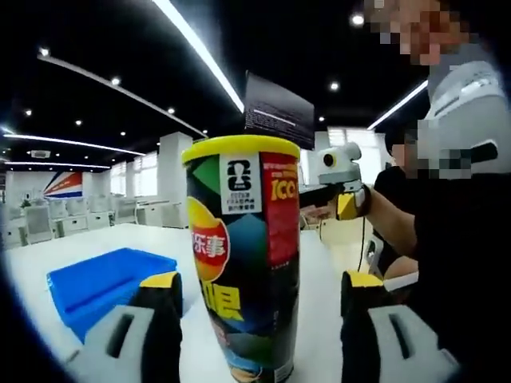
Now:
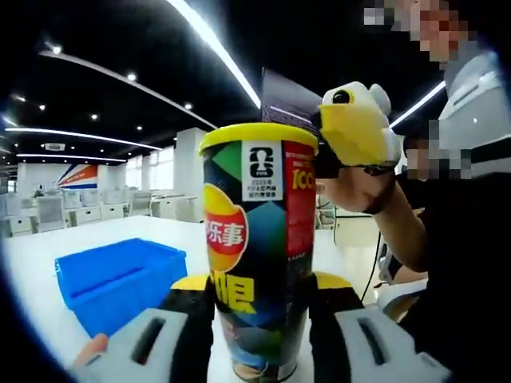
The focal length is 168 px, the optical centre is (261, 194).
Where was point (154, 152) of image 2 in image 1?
[138, 157]
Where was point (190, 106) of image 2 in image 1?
[173, 110]
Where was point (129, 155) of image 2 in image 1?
[113, 161]
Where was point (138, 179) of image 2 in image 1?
[123, 186]
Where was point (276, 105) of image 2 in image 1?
[260, 108]
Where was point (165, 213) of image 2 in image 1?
[151, 220]
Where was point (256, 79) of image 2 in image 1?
[240, 83]
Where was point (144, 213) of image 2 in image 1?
[130, 220]
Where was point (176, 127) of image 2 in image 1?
[160, 132]
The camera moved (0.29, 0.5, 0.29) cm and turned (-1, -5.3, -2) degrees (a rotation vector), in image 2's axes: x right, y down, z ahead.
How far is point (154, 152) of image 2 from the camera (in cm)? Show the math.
Same point in image 1: (138, 157)
Lens distortion: too large to triangulate
Depth by eye ≈ 484.3 cm
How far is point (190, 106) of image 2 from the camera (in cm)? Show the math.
Same point in image 1: (173, 110)
Lens distortion: too large to triangulate
Depth by eye ≈ 311.5 cm
